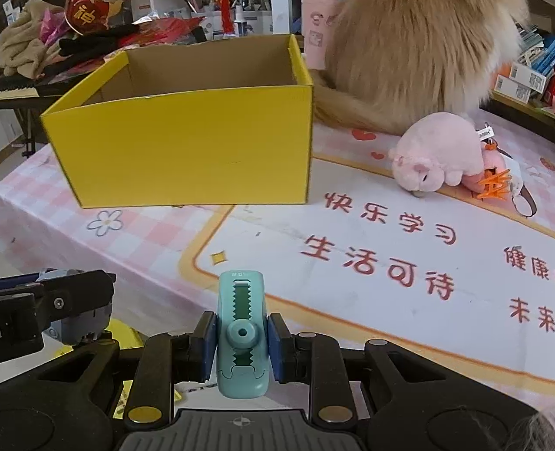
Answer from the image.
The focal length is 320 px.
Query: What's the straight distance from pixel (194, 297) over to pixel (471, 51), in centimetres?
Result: 46.6 centimetres
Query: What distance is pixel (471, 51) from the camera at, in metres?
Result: 0.345 metres
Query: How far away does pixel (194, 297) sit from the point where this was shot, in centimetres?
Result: 23.5 centimetres
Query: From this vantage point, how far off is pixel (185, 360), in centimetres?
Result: 8.7 centimetres
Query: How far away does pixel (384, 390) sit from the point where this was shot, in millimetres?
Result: 67 millimetres
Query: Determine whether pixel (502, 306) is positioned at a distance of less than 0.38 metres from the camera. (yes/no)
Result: yes
